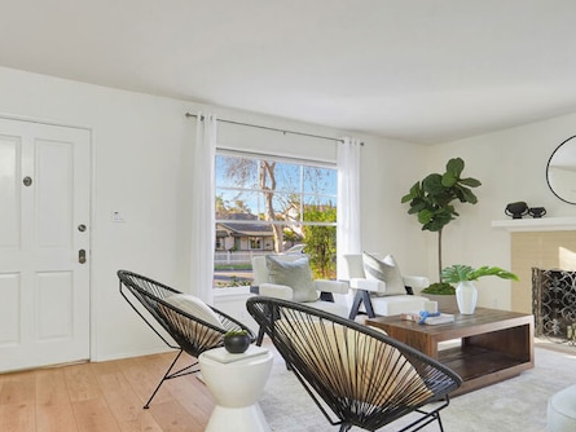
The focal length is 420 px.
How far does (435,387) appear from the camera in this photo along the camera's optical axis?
1495mm

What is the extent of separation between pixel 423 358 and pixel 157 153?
10.5ft

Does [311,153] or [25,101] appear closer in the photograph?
[25,101]

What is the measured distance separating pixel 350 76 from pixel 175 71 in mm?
1410

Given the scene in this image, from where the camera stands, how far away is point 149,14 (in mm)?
2572

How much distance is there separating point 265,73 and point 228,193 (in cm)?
142

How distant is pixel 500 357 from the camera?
3.13m

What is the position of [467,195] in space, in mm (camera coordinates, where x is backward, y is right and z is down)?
(-4980, 2160, -235)

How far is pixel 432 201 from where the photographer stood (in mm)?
5160

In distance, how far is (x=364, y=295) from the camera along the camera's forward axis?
12.8 feet

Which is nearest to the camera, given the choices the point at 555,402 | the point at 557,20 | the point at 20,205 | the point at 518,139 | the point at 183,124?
the point at 555,402

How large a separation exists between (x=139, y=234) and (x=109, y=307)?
0.68 metres

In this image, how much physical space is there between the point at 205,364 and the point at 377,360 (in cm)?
87

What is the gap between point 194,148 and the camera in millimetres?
4085

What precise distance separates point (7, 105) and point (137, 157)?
1.02 metres

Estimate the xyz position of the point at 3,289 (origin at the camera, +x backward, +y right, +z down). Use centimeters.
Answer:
(-322, -219, 57)

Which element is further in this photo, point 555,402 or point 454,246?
point 454,246

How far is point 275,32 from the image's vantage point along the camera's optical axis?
2773mm

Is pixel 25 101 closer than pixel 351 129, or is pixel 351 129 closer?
pixel 25 101

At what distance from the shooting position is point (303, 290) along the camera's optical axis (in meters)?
3.68

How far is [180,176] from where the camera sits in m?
4.02

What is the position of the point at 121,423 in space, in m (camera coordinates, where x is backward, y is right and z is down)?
(-2.28, -0.93, 1.16)

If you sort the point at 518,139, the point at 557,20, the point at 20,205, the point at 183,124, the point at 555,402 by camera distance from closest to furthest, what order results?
the point at 555,402 → the point at 557,20 → the point at 20,205 → the point at 183,124 → the point at 518,139
